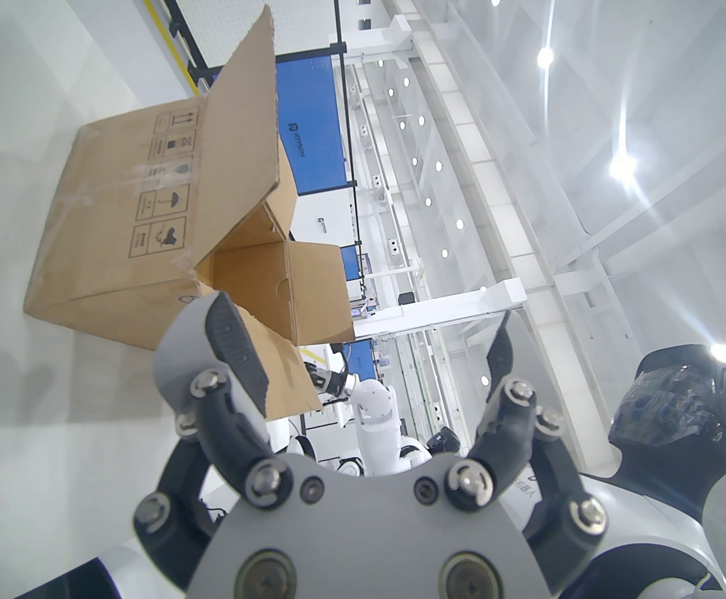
Q1. Which is further into the scene, the point at [525, 106] or the point at [436, 12]?
A1. The point at [436, 12].

Q2. What depth does the camera see the point at [207, 36] at?
A2. 1.7 meters.

Q3. Compare the point at [463, 100] with the point at [589, 28]: which one is closer to the camera?
A3. The point at [589, 28].

Q4. Tell me how far into the scene the point at [638, 165] sits, measured from the camera.
A4. 3.2 meters.

